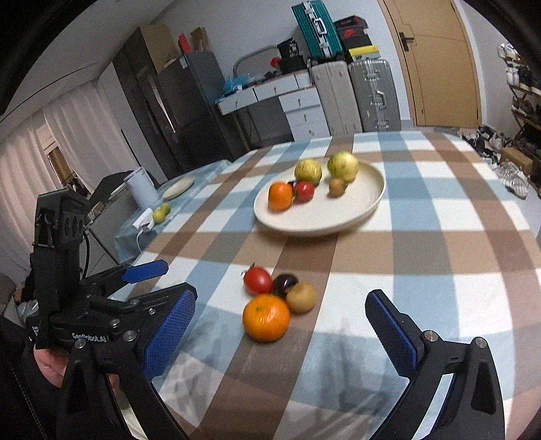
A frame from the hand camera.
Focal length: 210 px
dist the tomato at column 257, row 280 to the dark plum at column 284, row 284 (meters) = 0.028
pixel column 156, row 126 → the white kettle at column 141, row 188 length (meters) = 1.863
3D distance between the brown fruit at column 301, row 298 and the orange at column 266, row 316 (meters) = 0.034
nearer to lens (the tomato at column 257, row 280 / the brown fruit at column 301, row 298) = brown fruit
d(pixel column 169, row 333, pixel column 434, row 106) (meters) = 2.520
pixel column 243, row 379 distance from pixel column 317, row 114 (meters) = 1.860
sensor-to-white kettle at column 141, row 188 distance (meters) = 0.953
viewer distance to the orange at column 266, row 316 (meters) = 0.157
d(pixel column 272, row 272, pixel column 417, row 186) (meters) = 0.249
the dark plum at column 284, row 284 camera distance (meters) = 0.192
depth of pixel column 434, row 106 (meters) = 1.390
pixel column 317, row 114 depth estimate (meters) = 1.558
